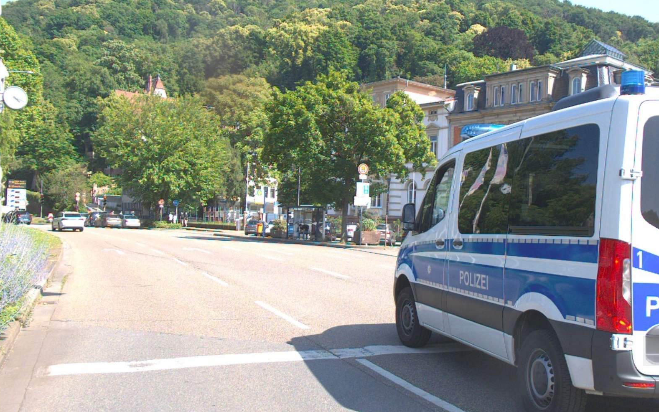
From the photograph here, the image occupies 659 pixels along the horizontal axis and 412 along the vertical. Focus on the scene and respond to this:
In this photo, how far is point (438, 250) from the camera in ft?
23.9

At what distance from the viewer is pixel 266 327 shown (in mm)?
9535

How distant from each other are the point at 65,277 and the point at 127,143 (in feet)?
190

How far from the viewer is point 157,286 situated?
14.6m

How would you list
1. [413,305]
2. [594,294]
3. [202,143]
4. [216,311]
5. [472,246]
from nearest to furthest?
[594,294] → [472,246] → [413,305] → [216,311] → [202,143]

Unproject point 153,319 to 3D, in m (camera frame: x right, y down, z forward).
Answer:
(-2.60, 1.59, 9.99)

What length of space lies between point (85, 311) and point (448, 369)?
21.0 ft

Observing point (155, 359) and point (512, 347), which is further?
point (155, 359)

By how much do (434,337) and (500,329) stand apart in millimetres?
2119

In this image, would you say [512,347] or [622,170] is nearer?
[622,170]

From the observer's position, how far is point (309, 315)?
10.5 m

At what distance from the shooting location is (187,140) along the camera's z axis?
77.6 m

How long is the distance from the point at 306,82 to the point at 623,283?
37.4 metres

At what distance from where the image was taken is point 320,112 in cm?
3953

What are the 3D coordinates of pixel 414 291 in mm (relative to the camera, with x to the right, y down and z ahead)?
(1020, 974, 8060)

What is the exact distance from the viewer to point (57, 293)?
13396mm

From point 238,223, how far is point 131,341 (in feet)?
227

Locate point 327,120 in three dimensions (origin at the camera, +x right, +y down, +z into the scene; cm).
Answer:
(-11, -518, 4290)

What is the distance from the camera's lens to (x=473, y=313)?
622 centimetres

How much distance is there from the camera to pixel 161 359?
7.38 m

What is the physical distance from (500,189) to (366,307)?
603cm

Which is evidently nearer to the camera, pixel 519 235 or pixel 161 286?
pixel 519 235

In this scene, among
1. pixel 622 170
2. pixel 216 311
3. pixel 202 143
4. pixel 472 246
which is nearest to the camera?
pixel 622 170
